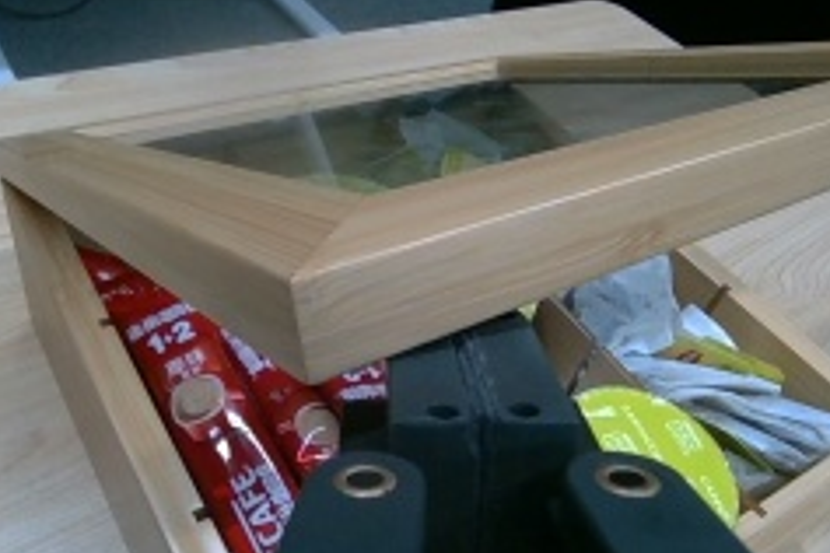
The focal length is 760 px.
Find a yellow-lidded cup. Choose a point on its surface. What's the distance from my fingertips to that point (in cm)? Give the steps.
Where the fingertips would meet: pixel (439, 366), depth: about 11.4 cm
Yellow-lidded cup: pixel (656, 435), depth: about 21.1 cm
Forward = object depth - fingertip depth = 21.1 - 11.4 = 9.7 cm
Right of the fingertips: about 6.9 cm
Down from the fingertips: about 2.6 cm
Straight-line distance = sqrt(forward^2 + right^2 + down^2) = sqrt(9.7^2 + 6.9^2 + 2.6^2) = 12.2 cm
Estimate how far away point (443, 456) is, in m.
0.078
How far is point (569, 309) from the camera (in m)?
0.287
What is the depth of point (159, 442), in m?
0.201
